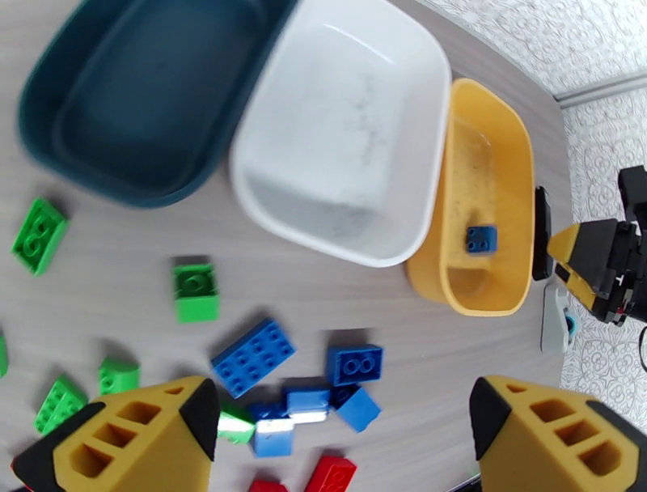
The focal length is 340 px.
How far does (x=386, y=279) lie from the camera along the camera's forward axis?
13.09 inches

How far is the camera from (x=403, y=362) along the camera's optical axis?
339 mm

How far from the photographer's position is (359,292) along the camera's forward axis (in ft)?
1.04

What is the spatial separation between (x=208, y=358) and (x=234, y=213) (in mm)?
118

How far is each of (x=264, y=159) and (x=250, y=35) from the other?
12.6cm

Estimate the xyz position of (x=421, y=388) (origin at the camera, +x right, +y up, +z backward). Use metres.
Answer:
(0.101, -0.168, -0.351)

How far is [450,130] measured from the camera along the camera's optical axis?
0.29 meters

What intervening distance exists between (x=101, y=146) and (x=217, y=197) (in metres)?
0.11

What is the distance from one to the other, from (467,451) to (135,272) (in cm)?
48.5

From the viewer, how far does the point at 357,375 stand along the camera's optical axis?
29.2 centimetres

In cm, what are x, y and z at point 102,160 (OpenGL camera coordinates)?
(-17.6, 6.1, -20.6)

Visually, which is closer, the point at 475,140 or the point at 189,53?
the point at 189,53

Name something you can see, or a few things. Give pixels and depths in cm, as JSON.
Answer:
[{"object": "yellow plastic tub", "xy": [502, 163], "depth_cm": 40.0}, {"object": "white plastic tub", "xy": [348, 121], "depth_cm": 31.2}, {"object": "dark teal plastic tub", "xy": [121, 105], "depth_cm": 21.3}]

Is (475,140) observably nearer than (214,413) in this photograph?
No

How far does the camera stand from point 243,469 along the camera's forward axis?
9.72 inches

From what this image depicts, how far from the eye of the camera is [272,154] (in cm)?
27.6

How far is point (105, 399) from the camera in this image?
0.06 m
